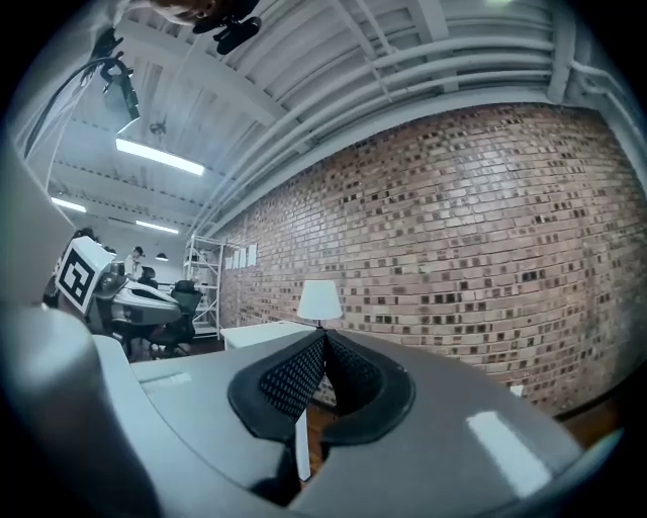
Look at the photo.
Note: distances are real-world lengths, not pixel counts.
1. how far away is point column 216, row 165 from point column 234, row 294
219.1 centimetres
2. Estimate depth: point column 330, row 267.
118.4 centimetres
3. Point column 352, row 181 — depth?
119.2 centimetres
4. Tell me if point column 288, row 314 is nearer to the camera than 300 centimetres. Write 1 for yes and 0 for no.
1
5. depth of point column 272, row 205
185.6 centimetres
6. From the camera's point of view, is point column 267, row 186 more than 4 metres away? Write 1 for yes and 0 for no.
0
